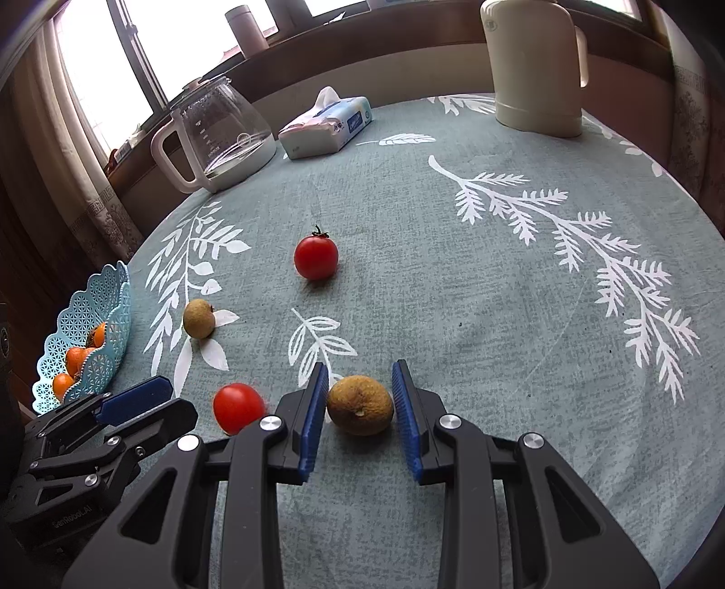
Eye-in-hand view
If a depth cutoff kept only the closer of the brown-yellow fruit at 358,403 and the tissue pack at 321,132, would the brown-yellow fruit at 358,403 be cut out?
No
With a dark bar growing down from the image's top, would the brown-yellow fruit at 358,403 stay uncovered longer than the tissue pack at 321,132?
Yes
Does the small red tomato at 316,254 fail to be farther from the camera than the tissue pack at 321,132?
Yes
